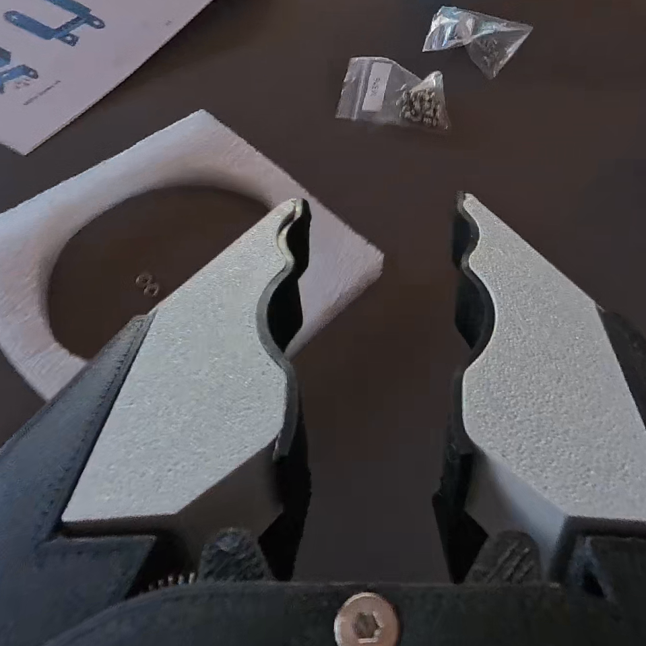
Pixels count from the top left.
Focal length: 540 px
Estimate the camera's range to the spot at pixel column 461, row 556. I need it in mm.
177 mm
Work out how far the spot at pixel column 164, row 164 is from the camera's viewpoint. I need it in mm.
233 mm
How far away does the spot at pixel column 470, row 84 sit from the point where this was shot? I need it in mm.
283 mm
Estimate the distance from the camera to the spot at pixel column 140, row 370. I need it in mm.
89 mm
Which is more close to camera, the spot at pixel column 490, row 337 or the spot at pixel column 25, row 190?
the spot at pixel column 490, row 337
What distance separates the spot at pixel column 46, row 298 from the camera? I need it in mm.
210 mm
